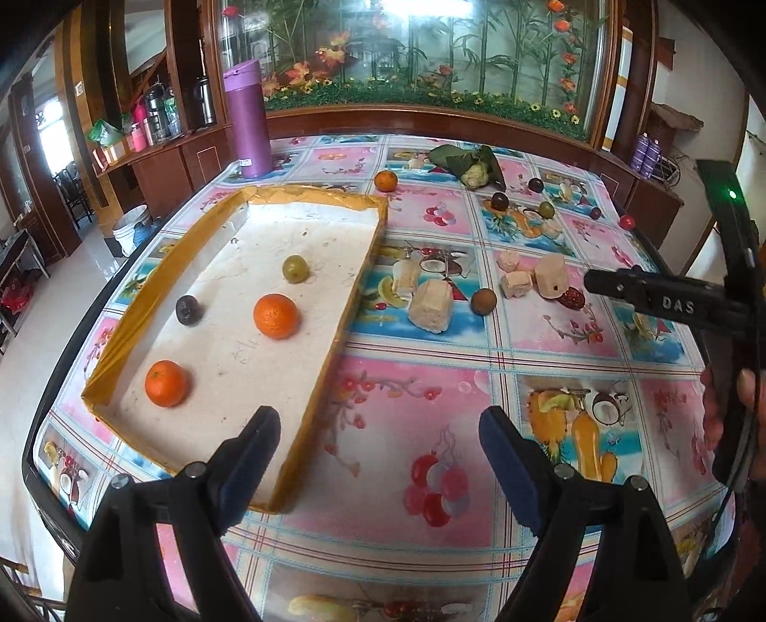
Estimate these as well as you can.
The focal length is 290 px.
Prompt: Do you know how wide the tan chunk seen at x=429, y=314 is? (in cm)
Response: Roughly 3.1 cm.

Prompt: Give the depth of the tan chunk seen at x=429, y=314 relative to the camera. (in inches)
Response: Roughly 8.4 in.

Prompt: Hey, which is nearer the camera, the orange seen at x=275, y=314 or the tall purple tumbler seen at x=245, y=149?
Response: The orange.

